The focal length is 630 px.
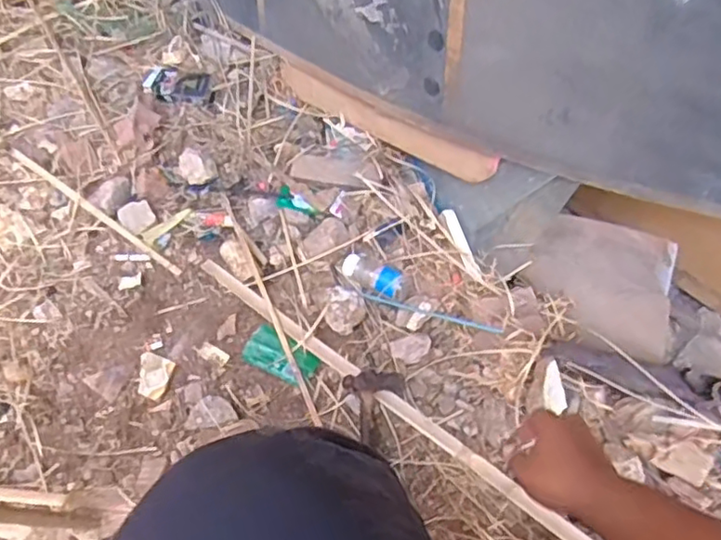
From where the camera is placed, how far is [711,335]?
32.95 inches

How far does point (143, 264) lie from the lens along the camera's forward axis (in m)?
0.95

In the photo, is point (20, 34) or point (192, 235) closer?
point (192, 235)

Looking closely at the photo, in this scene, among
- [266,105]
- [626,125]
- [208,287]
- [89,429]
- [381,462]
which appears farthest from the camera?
[266,105]

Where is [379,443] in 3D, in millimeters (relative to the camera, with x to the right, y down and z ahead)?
(24, 219, 796)

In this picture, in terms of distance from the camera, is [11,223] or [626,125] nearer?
[626,125]

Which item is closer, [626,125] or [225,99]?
[626,125]

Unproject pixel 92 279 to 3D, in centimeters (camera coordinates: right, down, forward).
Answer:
(-39.6, 1.4, 93.7)

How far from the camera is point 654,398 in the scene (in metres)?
0.80

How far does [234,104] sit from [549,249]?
0.58 m

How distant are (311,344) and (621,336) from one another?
16.39 inches

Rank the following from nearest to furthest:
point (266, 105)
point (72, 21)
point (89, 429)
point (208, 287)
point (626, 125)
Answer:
point (626, 125), point (89, 429), point (208, 287), point (266, 105), point (72, 21)

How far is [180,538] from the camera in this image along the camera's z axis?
0.30 meters

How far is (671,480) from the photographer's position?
29.73 inches

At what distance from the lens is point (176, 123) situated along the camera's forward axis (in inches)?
41.90

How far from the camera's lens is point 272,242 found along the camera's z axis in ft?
3.17

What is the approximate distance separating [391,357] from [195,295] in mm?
296

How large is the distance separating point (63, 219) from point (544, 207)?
72.6 cm

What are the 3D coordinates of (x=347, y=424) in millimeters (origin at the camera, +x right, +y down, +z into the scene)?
(-17, 200, 819)

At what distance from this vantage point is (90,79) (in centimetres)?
113.2

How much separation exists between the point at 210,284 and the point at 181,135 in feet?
0.96

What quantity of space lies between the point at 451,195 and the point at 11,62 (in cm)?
85.6

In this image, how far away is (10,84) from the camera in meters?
1.14
